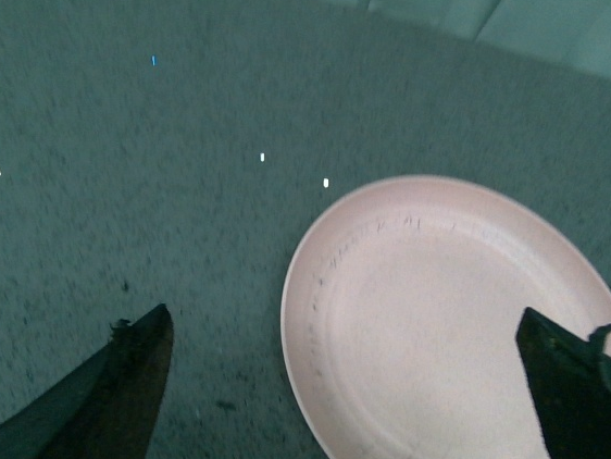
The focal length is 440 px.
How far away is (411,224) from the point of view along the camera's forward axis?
313mm

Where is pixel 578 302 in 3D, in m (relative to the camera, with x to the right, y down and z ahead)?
(0.186, 0.050, 0.294)

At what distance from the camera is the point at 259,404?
0.779 ft

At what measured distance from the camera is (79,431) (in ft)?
0.210

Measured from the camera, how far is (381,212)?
1.009ft

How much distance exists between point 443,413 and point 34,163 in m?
0.313

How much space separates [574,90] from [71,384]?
54.6cm

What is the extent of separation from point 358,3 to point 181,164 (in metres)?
0.297

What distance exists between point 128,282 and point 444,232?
218 mm

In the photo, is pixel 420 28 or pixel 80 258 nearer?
pixel 80 258

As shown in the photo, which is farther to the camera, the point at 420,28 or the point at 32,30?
the point at 420,28

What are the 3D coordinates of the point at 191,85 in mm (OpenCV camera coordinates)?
(-96, -122, 369)

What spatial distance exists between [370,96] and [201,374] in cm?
28.6

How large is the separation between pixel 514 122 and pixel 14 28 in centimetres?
45.8

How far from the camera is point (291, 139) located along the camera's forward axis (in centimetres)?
35.4

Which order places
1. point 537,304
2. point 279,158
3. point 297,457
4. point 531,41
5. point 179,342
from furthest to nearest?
point 531,41 → point 279,158 → point 537,304 → point 179,342 → point 297,457

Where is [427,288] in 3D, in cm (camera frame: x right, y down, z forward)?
(8.2, 4.0, 29.2)

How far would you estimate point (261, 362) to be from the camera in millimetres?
251

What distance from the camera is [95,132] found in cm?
32.3

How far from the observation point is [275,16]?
0.446 m

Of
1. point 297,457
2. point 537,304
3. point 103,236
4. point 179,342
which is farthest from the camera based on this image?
point 537,304

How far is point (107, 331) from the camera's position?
24.5 centimetres

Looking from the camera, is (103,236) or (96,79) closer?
(103,236)
